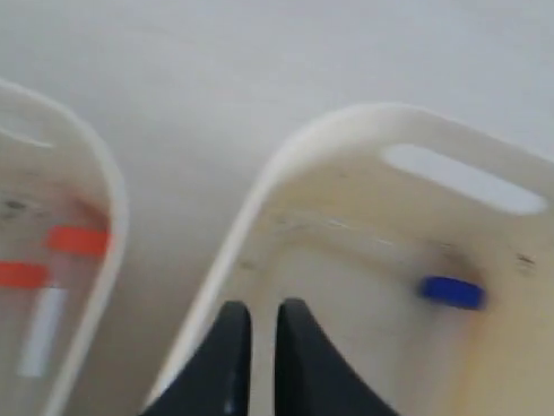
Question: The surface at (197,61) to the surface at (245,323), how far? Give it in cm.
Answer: roughly 28.3 centimetres

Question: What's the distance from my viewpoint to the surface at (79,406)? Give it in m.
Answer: It's about 0.303 metres away.

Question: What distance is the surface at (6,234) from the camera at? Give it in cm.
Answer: Around 31.4 centimetres.

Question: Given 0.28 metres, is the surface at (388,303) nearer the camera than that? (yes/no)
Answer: No

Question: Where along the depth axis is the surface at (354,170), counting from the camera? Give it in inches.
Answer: Estimated at 11.3 inches.

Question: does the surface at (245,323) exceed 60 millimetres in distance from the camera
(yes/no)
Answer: Yes

